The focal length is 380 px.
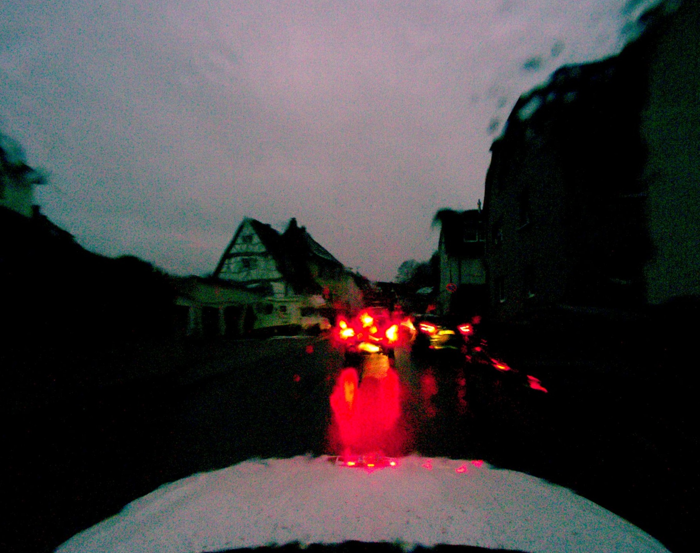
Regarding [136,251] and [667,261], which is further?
[136,251]

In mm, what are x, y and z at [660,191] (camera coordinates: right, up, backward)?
(5150, 1368, -6461)

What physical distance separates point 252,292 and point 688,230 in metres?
29.0

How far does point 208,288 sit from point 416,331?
16643mm

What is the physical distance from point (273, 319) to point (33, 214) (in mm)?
24318

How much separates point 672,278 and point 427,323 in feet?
25.2

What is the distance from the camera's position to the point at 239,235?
122ft

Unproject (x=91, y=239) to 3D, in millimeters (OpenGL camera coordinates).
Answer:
(-5491, 750, -8129)

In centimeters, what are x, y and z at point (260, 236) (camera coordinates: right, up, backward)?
(-864, 357, -3660)

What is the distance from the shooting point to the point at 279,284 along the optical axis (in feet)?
118

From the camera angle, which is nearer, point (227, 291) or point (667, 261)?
point (667, 261)

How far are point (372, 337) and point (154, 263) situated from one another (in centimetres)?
639

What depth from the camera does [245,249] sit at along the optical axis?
37.0 metres

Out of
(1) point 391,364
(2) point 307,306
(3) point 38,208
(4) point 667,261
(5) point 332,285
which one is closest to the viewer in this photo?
(3) point 38,208

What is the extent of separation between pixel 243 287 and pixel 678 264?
27.5 meters

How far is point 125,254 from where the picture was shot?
857cm

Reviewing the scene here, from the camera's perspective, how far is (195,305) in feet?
75.7

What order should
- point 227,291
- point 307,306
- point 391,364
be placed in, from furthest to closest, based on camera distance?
point 307,306 → point 227,291 → point 391,364

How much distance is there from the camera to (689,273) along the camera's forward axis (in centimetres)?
579

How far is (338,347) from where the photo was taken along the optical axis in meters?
11.8

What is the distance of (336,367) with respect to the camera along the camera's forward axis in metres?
11.3

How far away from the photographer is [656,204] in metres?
6.54
